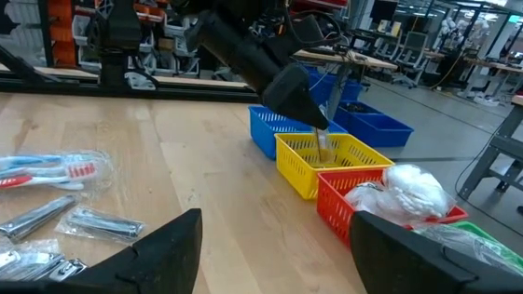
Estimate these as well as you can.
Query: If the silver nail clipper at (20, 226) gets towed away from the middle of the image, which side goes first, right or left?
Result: Left
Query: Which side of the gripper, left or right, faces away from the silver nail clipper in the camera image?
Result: Right
